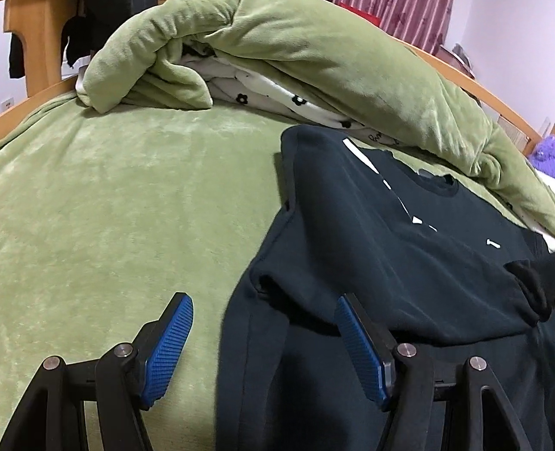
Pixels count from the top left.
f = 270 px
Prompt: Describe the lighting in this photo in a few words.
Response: Bright, soft indoor light

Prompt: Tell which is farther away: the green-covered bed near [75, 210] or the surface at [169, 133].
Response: My answer is the surface at [169, 133].

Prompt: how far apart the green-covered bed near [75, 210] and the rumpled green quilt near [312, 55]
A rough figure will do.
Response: About 41 cm.

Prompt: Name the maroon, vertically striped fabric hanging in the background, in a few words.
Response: A curtain

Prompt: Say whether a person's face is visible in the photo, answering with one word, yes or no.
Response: No

